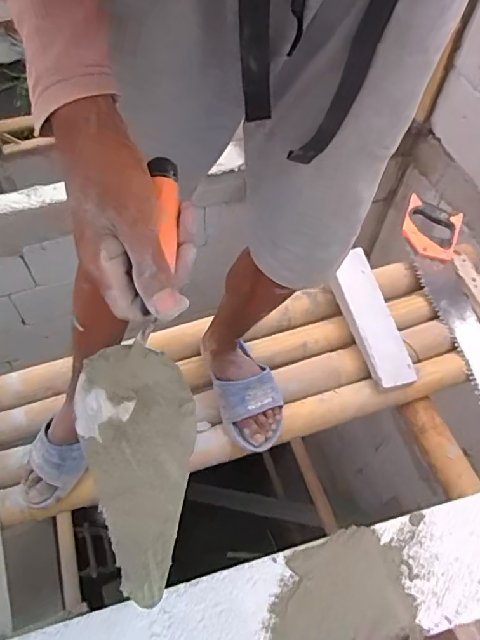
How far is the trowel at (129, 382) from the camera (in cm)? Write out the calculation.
Edges: (163, 157), (140, 607)
Actual size ~ 31.4 cm
Size in pixels = sqrt((163 - 140)**2 + (607 - 157)**2) = 451 px
Focal length ~ 490 px
Depth = focal length * actual size / size in pixels = 490 * 31.4 / 451 = 34.1 cm
